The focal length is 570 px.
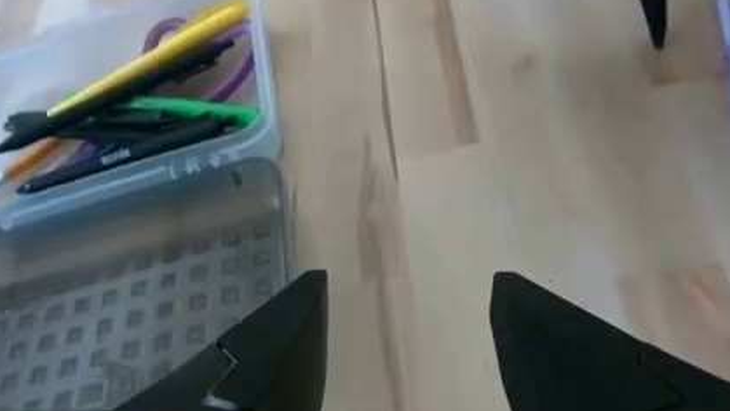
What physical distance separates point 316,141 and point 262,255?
0.229 feet

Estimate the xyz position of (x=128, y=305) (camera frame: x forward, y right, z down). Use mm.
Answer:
(292, -124, 52)

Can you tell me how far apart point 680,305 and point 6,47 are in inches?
18.38

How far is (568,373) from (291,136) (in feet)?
0.85

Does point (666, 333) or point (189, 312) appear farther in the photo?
point (189, 312)

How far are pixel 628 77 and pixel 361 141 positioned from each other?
0.458 feet

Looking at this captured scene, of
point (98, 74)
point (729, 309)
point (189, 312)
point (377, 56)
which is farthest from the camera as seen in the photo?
point (98, 74)

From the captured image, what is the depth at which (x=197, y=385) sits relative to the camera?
0.06 meters

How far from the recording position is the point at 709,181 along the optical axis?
0.25 m

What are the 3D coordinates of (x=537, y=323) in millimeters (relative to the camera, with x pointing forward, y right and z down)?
(83, 25, 17)

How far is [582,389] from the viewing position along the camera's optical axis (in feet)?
0.23

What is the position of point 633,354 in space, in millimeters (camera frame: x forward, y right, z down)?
(72, 34, 19)

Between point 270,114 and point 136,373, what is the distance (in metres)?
0.15

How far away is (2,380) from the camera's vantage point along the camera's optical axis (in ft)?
0.95

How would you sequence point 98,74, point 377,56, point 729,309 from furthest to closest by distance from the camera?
point 98,74, point 377,56, point 729,309

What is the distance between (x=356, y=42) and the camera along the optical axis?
1.108 ft

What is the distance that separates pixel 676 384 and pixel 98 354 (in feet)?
0.93

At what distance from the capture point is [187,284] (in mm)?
289

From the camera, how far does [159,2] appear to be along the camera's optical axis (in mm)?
398

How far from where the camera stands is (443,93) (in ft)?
1.01

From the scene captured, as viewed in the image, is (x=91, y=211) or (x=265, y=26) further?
(x=265, y=26)

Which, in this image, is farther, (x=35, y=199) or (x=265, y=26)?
(x=265, y=26)

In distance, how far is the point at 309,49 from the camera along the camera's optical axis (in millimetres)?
344
